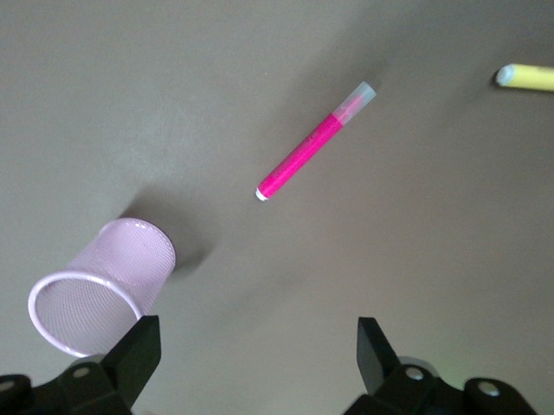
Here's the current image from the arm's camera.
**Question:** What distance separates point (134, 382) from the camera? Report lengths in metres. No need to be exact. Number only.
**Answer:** 0.13

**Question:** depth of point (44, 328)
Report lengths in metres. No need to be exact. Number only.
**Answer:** 0.27

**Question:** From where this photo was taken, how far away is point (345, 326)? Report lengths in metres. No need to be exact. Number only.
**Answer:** 0.38

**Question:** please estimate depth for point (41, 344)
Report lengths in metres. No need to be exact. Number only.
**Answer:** 0.41

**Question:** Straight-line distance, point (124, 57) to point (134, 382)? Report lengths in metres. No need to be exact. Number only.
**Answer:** 0.25

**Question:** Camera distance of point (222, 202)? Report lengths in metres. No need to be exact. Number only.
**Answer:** 0.32

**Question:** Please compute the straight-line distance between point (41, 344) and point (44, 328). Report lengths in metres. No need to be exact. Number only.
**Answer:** 0.19

